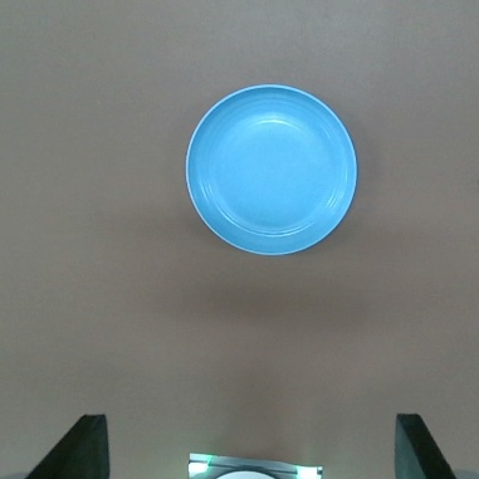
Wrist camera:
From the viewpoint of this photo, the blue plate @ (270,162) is 58.1 cm away.
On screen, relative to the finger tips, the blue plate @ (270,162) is higher.
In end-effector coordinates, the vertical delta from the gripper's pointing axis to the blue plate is 11.8 cm up.
